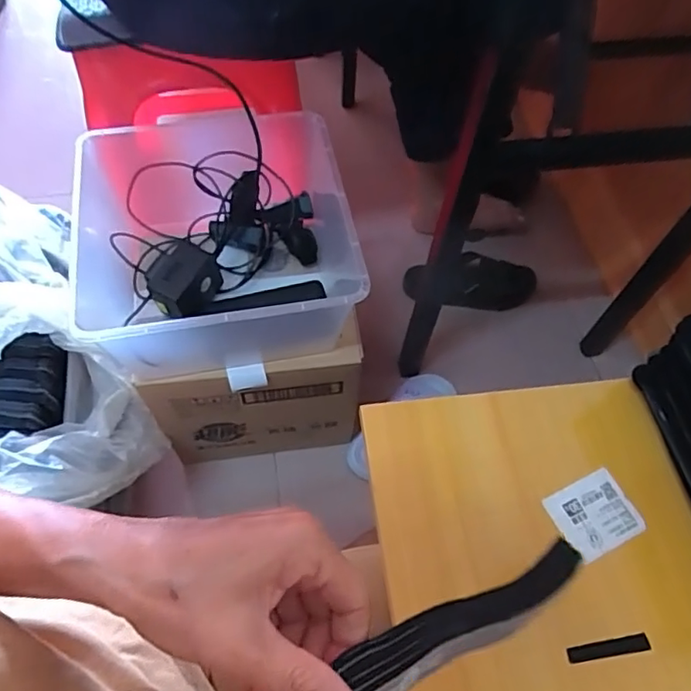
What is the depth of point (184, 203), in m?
0.615
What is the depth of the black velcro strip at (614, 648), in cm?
35.3
